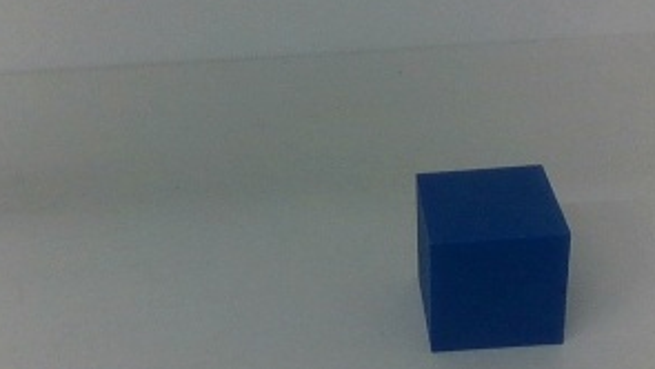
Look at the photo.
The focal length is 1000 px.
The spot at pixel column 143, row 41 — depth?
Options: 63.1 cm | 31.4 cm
63.1 cm
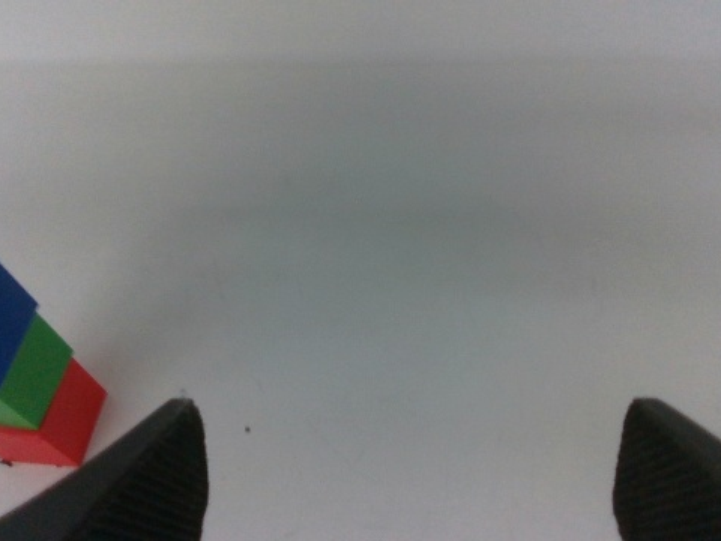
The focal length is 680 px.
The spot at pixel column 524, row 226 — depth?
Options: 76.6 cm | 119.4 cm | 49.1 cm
49.1 cm
